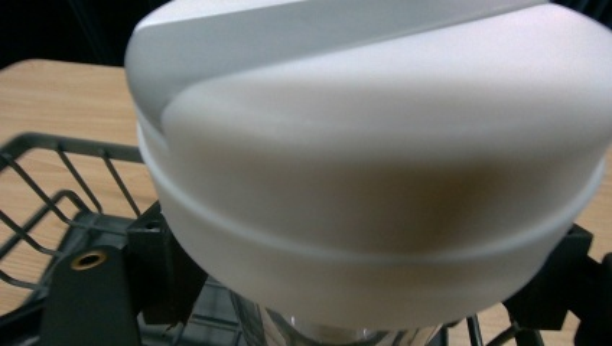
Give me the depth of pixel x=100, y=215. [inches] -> Depth: 7.9 inches.
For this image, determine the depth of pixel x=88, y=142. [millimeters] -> Roughly 158 millimeters.
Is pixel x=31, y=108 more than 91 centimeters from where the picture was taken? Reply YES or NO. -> NO
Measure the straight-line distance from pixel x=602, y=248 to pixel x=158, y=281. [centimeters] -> Close to 29.5 centimeters.
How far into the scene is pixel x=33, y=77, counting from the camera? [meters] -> 0.423 meters from the camera.
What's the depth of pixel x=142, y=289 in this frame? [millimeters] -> Roughly 74 millimeters.
